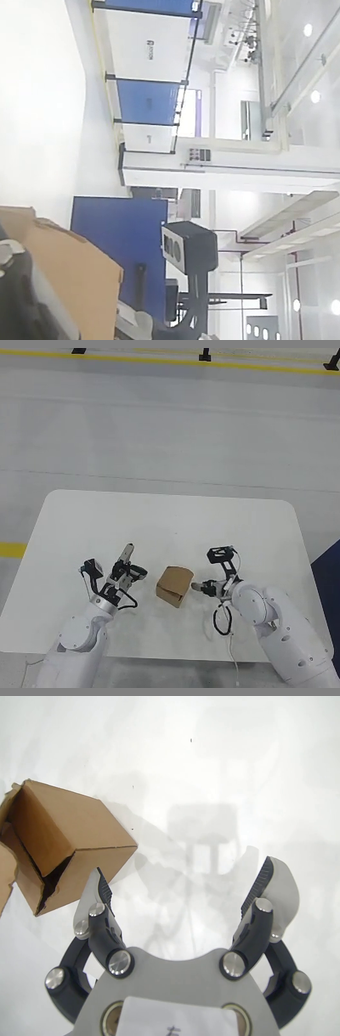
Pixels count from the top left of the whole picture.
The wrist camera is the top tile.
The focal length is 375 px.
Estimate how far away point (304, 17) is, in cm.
622.4
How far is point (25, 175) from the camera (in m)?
0.414
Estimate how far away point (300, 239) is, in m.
7.463
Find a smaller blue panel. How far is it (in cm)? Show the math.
Pixel: (145, 104)
Opposite edges: (118, 100), (177, 105)
Apparent span = sqrt((177 - 118)**2 + (105 - 100)**2) = 59 px
Actual span ~ 82.3 cm
Distance = focal length * actual span / apparent span = 375 * 82.3 / 59 = 523.1 cm
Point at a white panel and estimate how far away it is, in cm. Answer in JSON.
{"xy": [148, 46], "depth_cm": 424.9}
